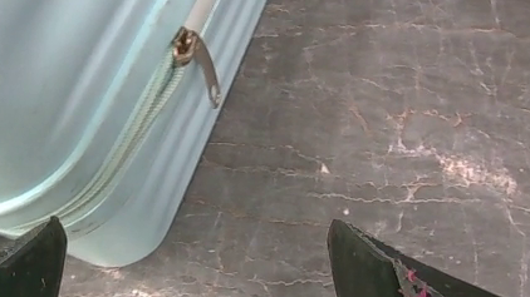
> Which side would I find the luggage at (10, 68) on relative to my fingers, left or right?
Left
> What forward advance puts the fingertips level with the luggage at (10, 68)? No need to be exact.
25 mm
